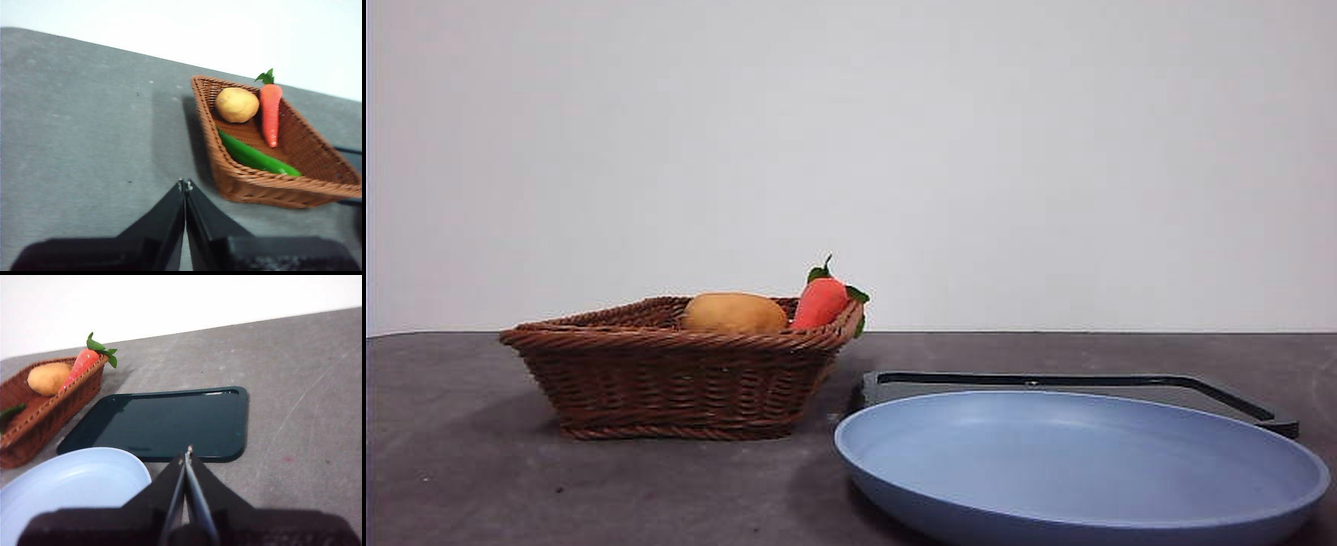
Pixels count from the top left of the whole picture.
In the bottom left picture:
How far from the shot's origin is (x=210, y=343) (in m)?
0.617

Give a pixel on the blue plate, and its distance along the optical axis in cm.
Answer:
(68, 487), 31.1 cm

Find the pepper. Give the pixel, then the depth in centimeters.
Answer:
[10, 412], 46.5 centimeters

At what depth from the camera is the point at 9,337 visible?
85.0 cm

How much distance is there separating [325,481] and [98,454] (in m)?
0.250

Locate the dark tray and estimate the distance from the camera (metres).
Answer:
[163,423], 0.372 metres

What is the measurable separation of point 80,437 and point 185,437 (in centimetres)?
16.9

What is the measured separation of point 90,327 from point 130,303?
158 mm

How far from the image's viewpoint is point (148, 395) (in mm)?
455

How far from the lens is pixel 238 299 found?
657mm

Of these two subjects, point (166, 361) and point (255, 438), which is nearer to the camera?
point (255, 438)

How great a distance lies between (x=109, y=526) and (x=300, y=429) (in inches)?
11.73

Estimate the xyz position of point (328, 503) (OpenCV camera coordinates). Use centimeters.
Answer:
(12.5, 8.3, 22.4)

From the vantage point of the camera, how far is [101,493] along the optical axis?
292 mm

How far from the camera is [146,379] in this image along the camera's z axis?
0.522 meters

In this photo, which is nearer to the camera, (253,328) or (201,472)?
(201,472)

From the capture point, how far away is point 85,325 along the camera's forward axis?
77.7 centimetres

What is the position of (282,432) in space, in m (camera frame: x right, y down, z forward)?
(0.118, 0.027, 0.310)

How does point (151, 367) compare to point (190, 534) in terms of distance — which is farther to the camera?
point (151, 367)

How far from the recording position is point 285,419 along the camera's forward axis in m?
0.328
